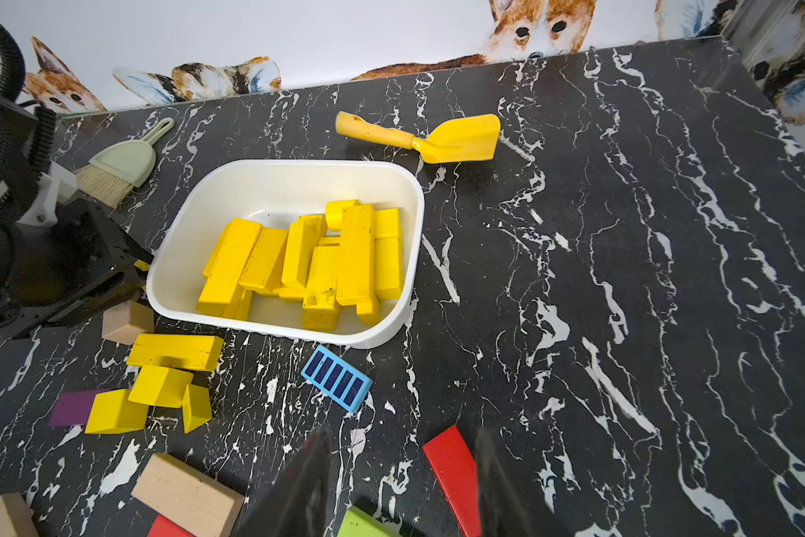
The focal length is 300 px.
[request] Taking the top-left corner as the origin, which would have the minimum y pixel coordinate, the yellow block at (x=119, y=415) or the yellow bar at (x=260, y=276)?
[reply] The yellow bar
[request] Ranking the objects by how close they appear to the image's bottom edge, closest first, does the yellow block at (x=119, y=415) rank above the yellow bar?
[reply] Yes
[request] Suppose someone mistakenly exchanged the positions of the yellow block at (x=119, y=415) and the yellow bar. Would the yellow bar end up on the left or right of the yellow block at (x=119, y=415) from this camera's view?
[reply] Left
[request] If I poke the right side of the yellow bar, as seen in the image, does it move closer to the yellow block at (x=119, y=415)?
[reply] Yes
